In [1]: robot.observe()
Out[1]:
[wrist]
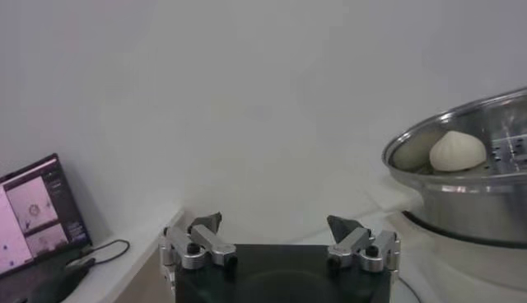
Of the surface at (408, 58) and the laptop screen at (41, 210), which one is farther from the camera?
laptop screen at (41, 210)

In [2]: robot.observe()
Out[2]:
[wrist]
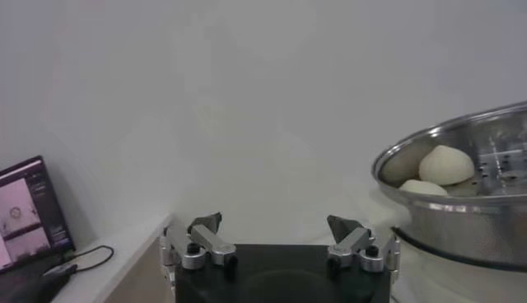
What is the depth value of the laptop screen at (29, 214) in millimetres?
715

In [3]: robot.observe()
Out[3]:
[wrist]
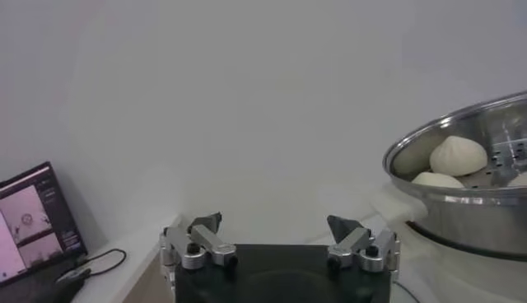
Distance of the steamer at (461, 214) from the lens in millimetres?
267

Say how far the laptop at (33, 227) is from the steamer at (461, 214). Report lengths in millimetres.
945

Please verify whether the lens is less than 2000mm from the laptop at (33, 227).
Yes.

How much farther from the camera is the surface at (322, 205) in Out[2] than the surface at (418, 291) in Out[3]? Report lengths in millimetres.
273

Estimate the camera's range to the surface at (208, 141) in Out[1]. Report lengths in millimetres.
699

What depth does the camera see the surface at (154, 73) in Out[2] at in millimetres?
673

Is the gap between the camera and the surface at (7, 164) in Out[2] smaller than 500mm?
No.

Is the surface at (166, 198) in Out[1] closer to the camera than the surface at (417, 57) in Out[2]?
No.

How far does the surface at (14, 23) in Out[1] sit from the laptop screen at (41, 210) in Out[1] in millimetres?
496

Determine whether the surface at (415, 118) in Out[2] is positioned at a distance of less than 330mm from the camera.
No.

